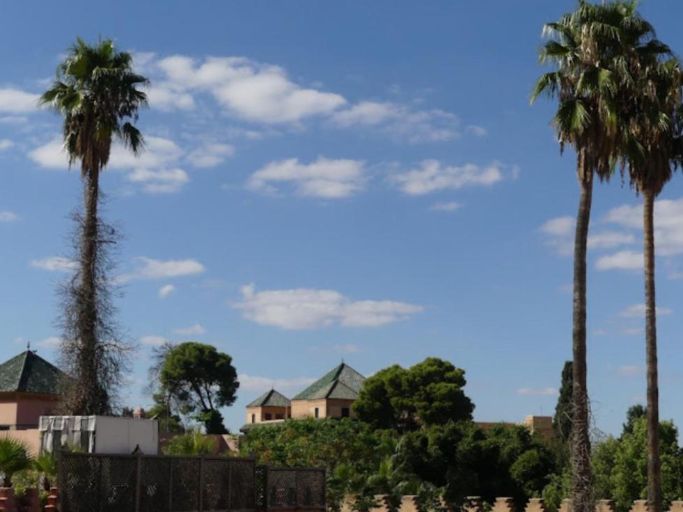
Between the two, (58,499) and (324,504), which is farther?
(324,504)

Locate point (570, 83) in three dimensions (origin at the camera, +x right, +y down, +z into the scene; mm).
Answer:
(6429, -4837, 30590)

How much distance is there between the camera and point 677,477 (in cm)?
4101

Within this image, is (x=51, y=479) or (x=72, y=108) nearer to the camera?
(x=51, y=479)

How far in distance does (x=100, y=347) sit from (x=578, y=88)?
16578mm

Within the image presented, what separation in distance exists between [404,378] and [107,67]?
46524 mm

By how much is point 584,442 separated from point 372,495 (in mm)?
7810

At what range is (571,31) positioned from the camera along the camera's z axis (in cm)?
3079

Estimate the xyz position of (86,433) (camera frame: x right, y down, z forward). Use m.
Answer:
(-5.20, 3.63, 22.23)

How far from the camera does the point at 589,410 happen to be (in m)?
27.6

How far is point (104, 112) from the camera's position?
36588 millimetres

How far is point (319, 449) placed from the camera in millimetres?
53918

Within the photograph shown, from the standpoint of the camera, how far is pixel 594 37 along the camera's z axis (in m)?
30.3

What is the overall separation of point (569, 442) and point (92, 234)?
16.1 m

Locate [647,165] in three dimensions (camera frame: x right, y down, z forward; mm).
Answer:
(8788, -2593, 31389)

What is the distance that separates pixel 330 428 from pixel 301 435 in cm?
259

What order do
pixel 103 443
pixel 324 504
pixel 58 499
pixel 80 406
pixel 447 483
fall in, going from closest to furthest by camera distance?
pixel 58 499 < pixel 103 443 < pixel 324 504 < pixel 80 406 < pixel 447 483

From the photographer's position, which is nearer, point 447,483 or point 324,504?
point 324,504

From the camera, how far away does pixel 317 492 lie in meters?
26.3

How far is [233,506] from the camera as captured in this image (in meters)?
23.0

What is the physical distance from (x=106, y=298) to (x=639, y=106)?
56.9 feet

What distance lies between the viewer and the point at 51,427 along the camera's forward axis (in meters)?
23.6

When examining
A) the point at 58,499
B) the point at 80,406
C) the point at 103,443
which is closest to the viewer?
the point at 58,499
